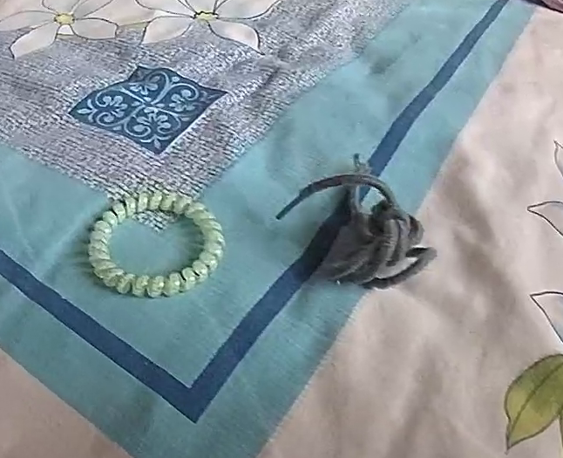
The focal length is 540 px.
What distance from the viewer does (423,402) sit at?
0.670ft

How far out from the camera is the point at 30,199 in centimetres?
25.4

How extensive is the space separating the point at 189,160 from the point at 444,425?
184mm

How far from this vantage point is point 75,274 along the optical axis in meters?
0.226

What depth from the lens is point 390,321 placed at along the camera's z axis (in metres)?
0.231

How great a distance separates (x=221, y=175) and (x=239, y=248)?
5.0cm

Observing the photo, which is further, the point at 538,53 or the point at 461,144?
the point at 538,53

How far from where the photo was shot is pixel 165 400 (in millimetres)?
195

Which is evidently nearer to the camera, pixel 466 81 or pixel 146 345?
pixel 146 345

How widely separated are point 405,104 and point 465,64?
0.300 ft

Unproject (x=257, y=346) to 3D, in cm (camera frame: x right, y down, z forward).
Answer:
(-1.0, 4.8, 21.4)

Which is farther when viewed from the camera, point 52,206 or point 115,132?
point 115,132

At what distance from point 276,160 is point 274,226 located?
4.8 cm

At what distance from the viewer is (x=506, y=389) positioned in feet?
0.691

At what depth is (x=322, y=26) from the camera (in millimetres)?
402

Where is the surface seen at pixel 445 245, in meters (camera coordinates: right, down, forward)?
(0.083, 0.005, 0.265)

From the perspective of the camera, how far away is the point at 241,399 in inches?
7.83

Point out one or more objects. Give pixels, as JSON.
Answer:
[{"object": "pale green spiral hair tie", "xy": [155, 249]}]
